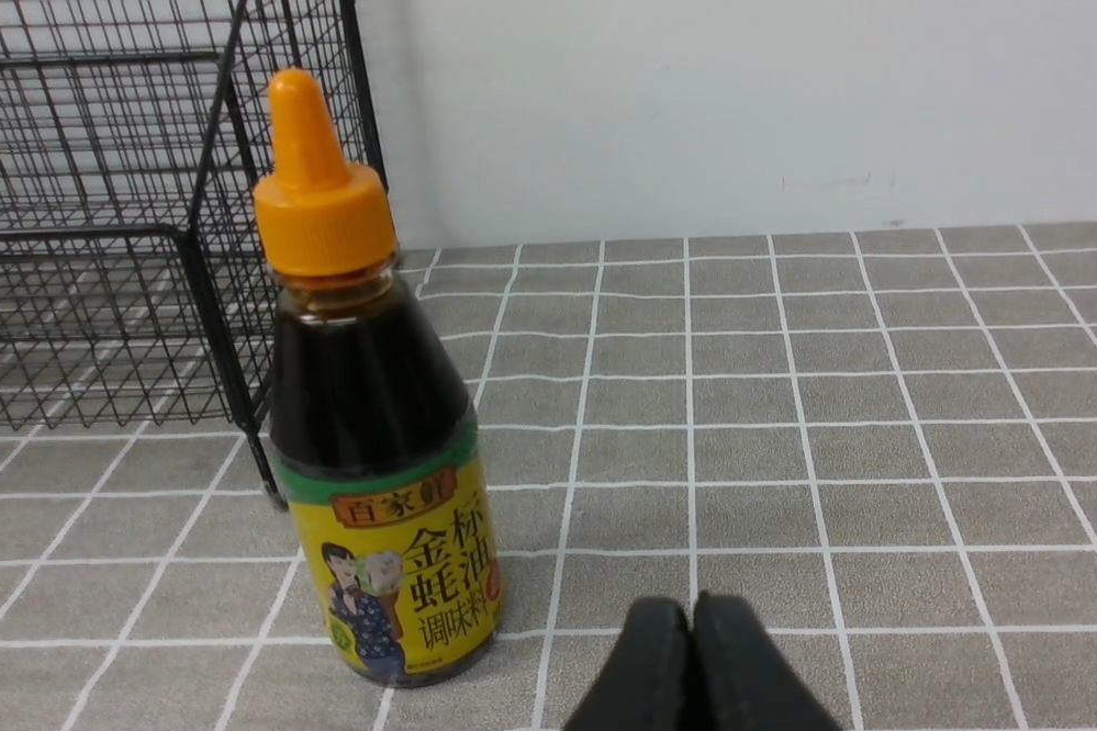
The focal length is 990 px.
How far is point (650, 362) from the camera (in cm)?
48.3
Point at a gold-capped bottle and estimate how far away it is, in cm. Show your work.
Position in the image: (375, 431)
Opposite edges: (271, 395), (447, 356)
Size in pixels = √((447 − 271)² + (395 − 356)²) = 180 px
True size ≈ 4.7 cm
Distance = focal length × true size / size in pixels = 990 × 4.7 / 180 = 25.9 cm
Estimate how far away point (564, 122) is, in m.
0.56
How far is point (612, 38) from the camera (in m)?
0.53
